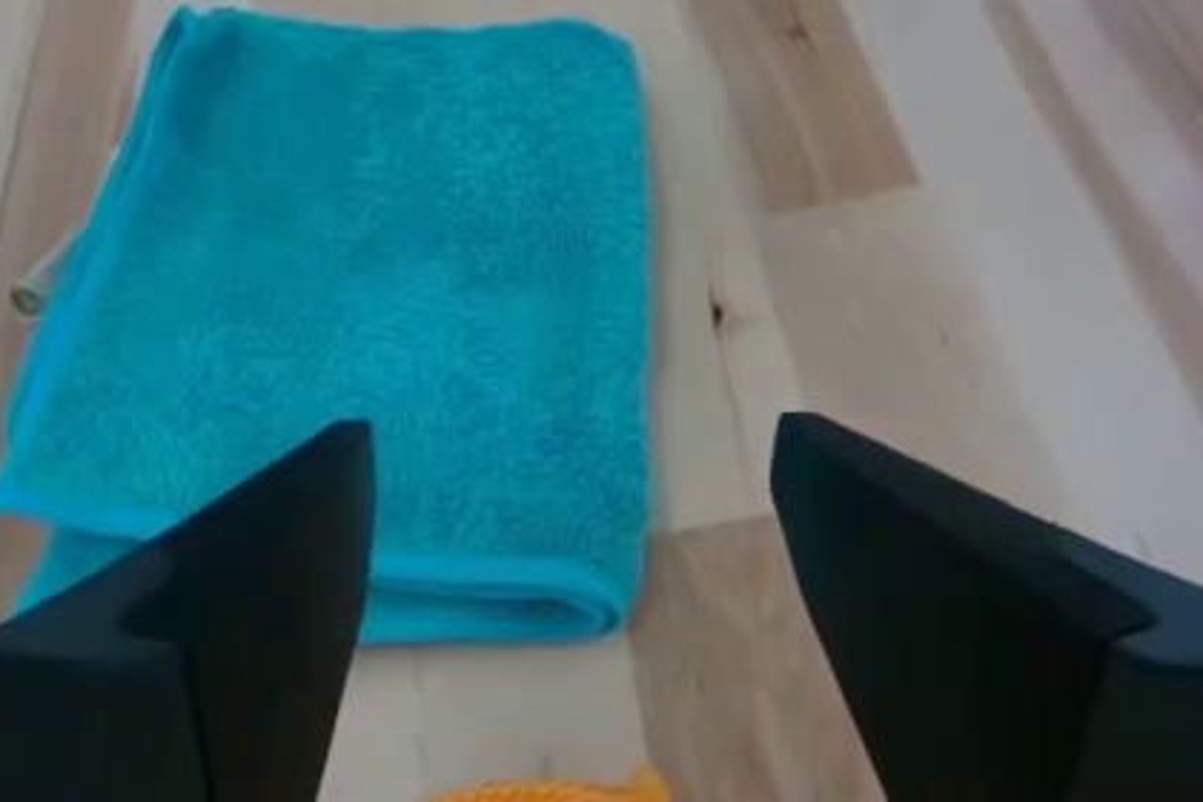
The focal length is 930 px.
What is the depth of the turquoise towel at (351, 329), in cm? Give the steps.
Physical span: about 16.2 cm
Edge pixels: (44, 319), (645, 339)
Span in the image = sqrt((645 - 44)^2 + (339 - 319)^2) = 601 px
Distance = focal length * physical span / span in the image = 930 * 16.2 / 601 = 25.1 cm
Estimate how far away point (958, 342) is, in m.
0.210
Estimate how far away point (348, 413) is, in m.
0.224
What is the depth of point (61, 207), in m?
0.286
